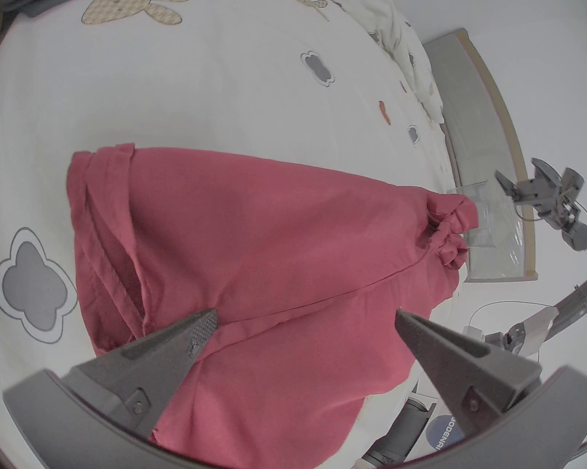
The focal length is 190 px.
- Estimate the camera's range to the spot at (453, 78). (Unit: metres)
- 0.642 metres
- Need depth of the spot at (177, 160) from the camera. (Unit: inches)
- 2.8 inches
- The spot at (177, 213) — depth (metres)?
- 0.071 metres
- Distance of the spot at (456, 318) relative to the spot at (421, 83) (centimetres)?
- 80.1 centimetres
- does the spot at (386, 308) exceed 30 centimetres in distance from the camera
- Nope
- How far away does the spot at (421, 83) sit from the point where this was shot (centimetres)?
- 39.7 centimetres
